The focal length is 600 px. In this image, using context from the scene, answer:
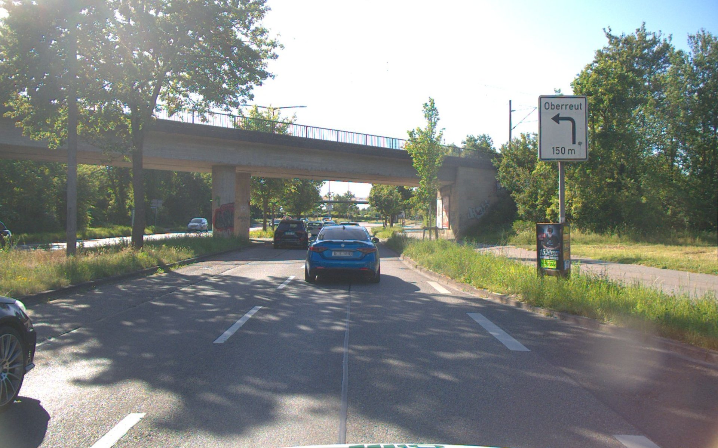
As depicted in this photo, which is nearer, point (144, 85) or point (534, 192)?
point (144, 85)

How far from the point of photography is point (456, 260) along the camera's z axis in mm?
16647

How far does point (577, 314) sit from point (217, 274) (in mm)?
10075

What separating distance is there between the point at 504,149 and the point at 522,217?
6.27m

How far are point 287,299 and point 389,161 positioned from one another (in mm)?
32279

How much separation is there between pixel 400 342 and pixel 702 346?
367 cm

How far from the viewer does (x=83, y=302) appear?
34.7 ft

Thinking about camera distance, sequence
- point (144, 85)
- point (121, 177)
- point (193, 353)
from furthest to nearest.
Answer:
point (121, 177), point (144, 85), point (193, 353)

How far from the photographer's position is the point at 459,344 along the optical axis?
7736 millimetres

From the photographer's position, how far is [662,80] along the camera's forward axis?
37.5 metres

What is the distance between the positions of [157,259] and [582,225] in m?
26.6

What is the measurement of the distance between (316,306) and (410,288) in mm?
3991

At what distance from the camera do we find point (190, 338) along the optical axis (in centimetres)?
765

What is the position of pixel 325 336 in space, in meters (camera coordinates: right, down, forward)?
(-0.53, 1.48, 8.06)

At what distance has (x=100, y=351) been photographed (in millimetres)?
6836

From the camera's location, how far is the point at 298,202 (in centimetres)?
7536

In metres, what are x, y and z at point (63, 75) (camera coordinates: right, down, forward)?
(-7.84, -3.60, 15.72)

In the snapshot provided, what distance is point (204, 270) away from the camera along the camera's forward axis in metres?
17.7

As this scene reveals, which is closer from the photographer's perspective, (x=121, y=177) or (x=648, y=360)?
(x=648, y=360)

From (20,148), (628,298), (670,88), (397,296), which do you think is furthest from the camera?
(670,88)

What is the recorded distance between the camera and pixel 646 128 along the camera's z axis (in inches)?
1559

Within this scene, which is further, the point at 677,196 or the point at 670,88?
the point at 670,88

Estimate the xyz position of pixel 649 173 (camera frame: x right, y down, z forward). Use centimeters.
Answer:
(1673, -265, 3556)
